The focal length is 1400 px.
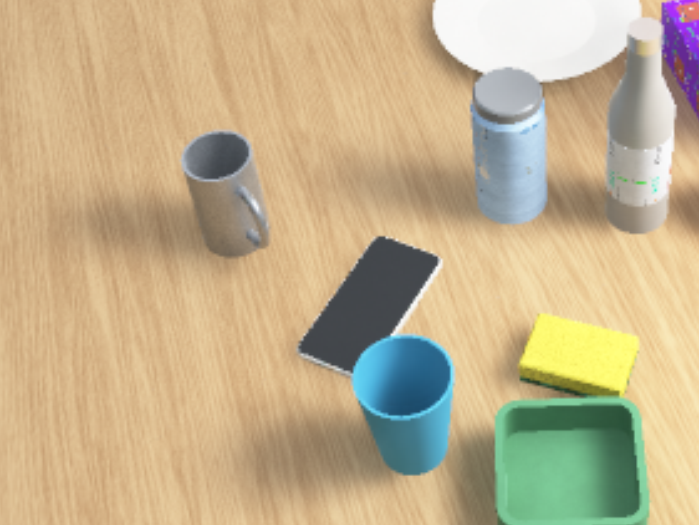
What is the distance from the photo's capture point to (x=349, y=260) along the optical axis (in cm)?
133.5

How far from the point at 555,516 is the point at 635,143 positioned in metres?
0.33

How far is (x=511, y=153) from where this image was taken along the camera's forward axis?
1.26 m

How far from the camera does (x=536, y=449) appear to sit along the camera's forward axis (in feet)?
3.86

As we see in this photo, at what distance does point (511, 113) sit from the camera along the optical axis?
1.22m

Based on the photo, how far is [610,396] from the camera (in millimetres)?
1155

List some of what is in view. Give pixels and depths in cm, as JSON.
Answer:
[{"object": "bottle", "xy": [640, 135], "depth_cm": 121.2}, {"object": "sponge", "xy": [578, 357], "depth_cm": 120.1}, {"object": "plate", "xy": [536, 11], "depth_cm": 152.6}]

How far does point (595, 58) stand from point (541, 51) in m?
0.06

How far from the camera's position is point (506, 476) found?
1.16 metres

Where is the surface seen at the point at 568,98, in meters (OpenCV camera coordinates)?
(0.228, -0.171, 1.439)

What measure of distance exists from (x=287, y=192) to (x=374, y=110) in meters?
0.14

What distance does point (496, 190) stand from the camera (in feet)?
4.26

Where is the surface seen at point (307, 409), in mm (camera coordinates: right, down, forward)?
(-35, 127, 1234)

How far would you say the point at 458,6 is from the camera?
1.53m
